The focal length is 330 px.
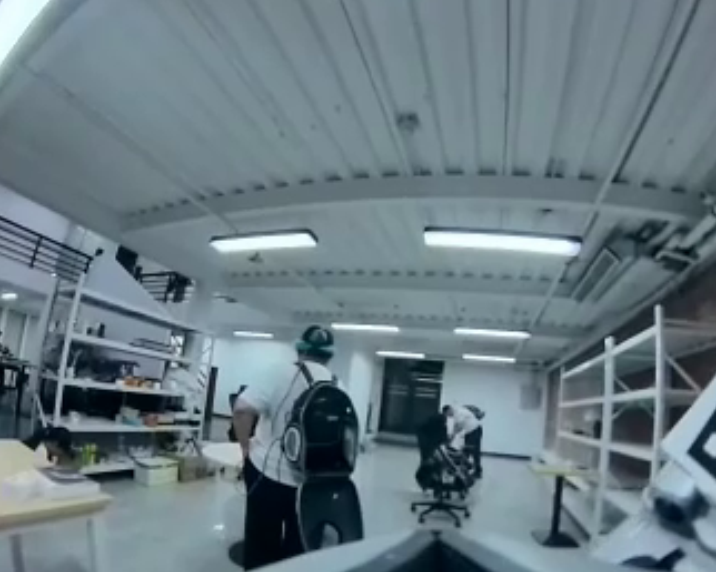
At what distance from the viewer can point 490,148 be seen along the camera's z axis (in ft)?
6.433

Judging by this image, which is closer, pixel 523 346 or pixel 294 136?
pixel 294 136

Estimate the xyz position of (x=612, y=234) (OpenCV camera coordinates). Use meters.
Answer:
(2.094, -0.534, 2.360)

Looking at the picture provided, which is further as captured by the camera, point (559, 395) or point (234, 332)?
point (234, 332)

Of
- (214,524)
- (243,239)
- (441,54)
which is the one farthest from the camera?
(243,239)

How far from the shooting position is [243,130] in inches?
86.50

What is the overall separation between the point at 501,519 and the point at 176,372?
153.13 inches

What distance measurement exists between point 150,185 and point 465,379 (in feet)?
14.237

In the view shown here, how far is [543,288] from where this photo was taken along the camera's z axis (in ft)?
11.158

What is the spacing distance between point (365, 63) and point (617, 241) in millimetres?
2198

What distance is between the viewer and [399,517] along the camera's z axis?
2527 mm

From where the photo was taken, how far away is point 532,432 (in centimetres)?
385.8

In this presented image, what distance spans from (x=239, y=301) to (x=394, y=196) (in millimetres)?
3080

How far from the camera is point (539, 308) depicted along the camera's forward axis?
3698mm

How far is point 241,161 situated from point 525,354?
3.889 m

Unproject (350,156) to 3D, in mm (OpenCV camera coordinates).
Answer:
(-66, -886, 2320)

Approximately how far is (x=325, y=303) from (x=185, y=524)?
3124 mm

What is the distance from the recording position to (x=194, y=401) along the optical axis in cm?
378.3

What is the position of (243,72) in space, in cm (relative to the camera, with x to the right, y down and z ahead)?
(-64.0, -117.3, 174.8)

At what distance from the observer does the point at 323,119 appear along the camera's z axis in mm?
2025

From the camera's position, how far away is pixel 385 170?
2.391 meters

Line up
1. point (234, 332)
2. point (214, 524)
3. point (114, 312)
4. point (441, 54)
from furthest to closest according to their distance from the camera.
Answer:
1. point (234, 332)
2. point (114, 312)
3. point (214, 524)
4. point (441, 54)

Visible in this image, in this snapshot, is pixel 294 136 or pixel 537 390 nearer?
pixel 294 136
